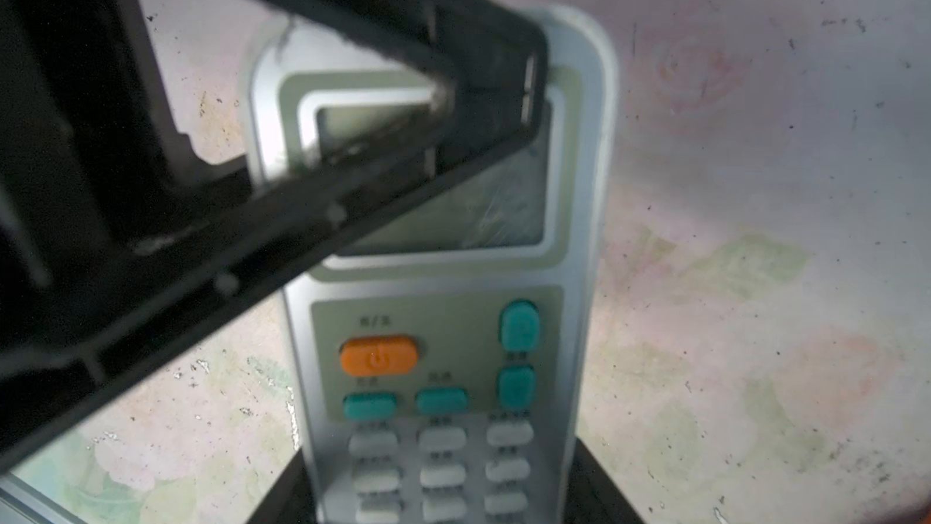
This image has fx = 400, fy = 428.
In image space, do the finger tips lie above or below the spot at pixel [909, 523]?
above
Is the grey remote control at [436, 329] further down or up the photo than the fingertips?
up
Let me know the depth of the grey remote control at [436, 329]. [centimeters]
7.1 cm
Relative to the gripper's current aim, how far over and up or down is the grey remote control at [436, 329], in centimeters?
0.1 cm to the right; 4.1 cm up
